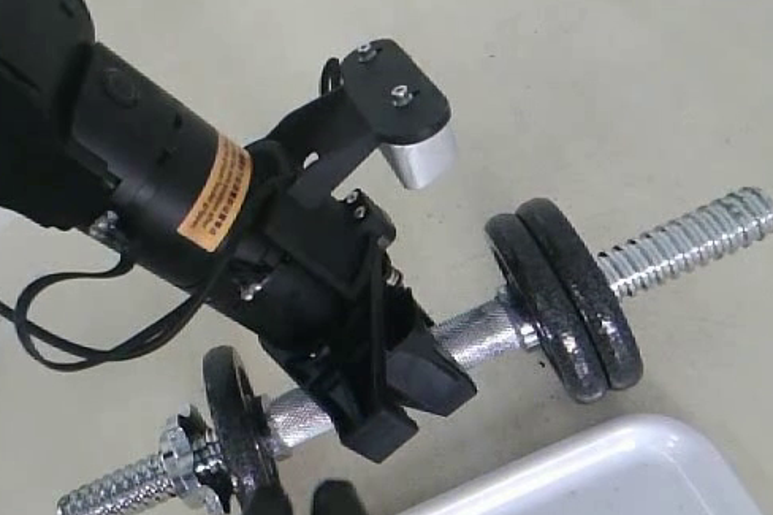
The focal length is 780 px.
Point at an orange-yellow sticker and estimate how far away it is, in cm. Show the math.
Location: (208, 221)
Endpoints: (198, 244), (241, 147)
Span in the image = √((241 - 198)² + (244 - 147)²) = 106 px
True span ≈ 3.8 cm
Distance from the camera = focal length · true span / span in the image = 780 · 3.8 / 106 = 28.0 cm
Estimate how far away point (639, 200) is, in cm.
42.9
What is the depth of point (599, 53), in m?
0.487
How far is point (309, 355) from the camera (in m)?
0.307
